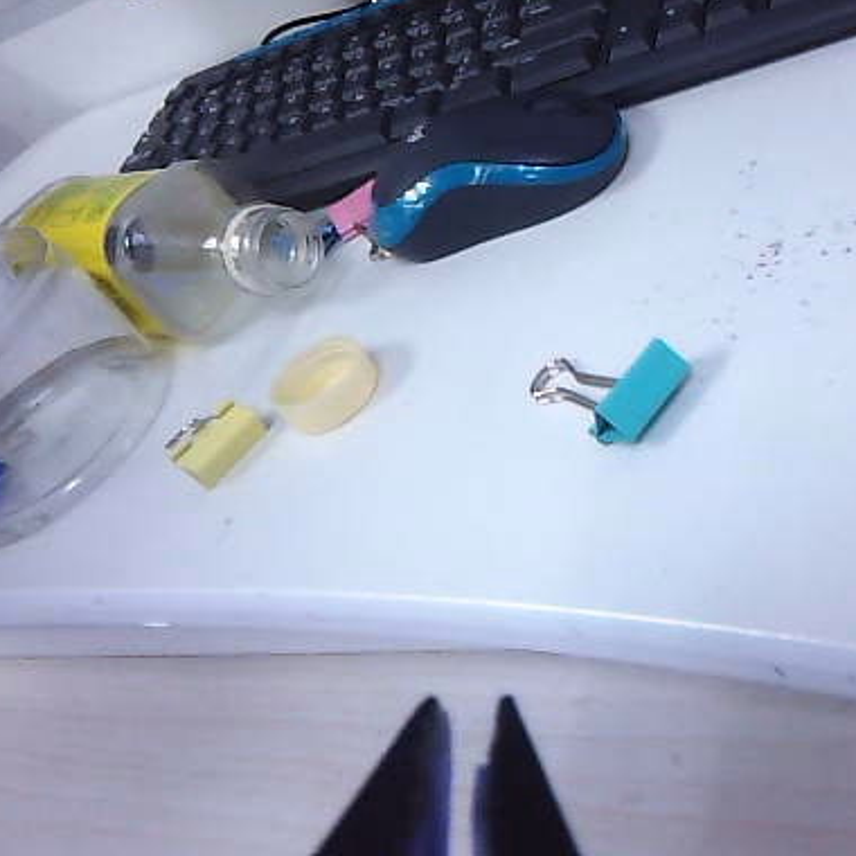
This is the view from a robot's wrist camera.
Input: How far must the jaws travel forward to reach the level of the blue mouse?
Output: 25.2cm.
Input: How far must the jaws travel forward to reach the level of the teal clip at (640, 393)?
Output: 13.7cm.
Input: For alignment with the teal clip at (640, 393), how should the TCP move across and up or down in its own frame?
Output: Right by 2.3cm and down by 6.3cm.
